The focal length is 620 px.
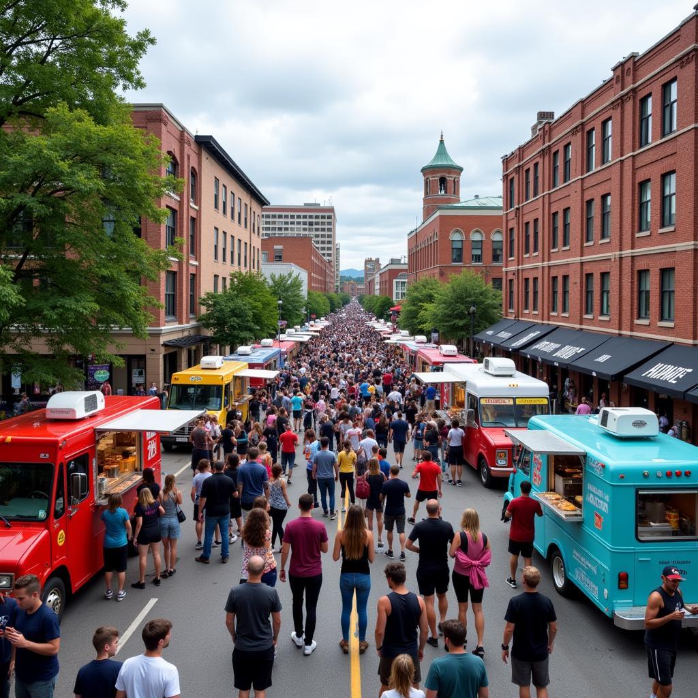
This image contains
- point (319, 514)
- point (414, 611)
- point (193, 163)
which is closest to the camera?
point (414, 611)

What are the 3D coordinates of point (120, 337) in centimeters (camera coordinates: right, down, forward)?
(-1066, -52, 2912)

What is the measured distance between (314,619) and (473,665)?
312cm

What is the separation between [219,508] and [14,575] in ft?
11.7

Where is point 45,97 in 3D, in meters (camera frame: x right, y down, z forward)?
(-7.31, -6.05, 15.05)

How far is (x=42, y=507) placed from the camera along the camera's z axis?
8141 millimetres

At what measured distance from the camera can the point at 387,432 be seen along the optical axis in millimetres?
18672

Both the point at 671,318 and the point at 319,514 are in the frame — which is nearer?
the point at 319,514

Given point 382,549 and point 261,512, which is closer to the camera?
point 261,512

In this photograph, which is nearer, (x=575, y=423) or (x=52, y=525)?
(x=52, y=525)

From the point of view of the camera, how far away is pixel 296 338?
1764 inches

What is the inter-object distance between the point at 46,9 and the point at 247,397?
1382 cm

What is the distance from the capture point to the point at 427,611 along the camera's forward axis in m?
7.57

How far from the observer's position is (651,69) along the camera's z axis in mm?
22953

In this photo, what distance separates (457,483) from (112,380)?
20.5 m

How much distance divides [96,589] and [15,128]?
12.5 meters

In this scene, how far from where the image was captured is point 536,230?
124 feet

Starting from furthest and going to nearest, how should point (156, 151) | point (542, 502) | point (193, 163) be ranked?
point (193, 163)
point (156, 151)
point (542, 502)

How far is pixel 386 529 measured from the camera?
10766mm

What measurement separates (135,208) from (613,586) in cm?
1307

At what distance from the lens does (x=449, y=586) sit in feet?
32.6

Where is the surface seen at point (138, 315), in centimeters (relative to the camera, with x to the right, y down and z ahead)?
(-533, -86, 1584)

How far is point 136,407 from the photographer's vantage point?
1151 centimetres
